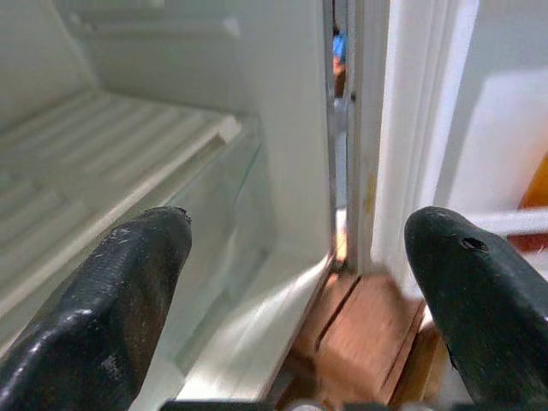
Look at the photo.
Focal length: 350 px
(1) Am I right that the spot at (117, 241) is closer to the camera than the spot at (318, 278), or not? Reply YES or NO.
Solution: YES
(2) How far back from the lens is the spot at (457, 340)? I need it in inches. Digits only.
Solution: 3.1
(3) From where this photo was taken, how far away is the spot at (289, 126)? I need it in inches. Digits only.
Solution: 15.3
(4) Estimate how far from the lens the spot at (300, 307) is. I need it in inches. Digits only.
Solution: 18.5
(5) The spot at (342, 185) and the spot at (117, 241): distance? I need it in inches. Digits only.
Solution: 14.3
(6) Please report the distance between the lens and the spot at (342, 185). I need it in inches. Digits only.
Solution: 16.4
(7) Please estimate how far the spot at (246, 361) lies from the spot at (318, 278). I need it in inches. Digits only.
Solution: 5.9
